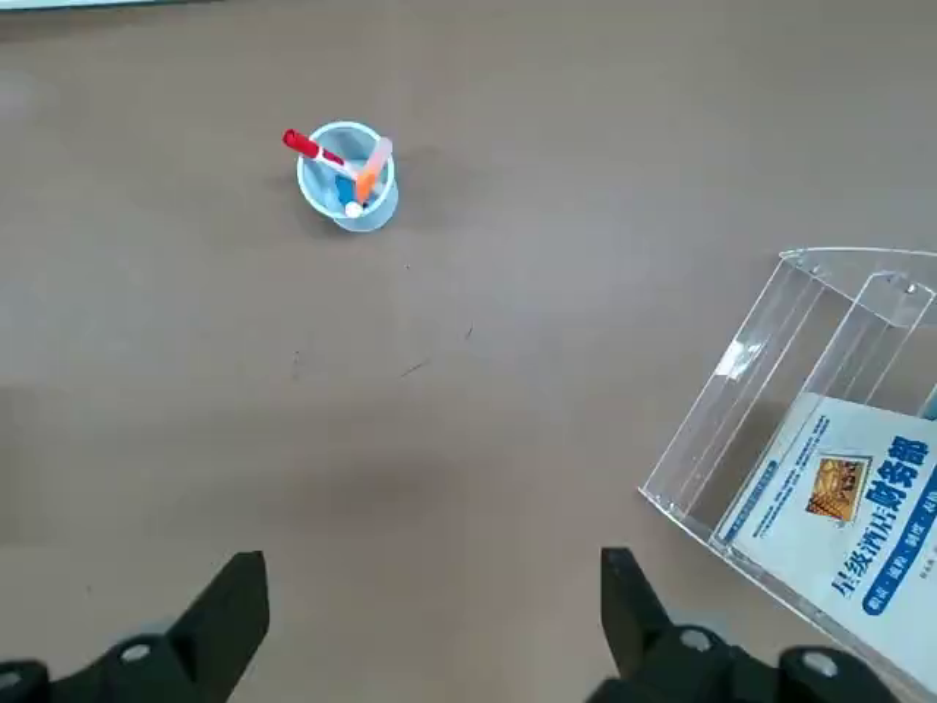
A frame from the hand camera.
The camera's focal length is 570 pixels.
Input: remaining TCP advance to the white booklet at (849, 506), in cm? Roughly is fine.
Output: About 30 centimeters.
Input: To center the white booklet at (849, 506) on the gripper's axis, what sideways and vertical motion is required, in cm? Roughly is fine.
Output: Right: 32 centimeters / down: 11 centimeters.
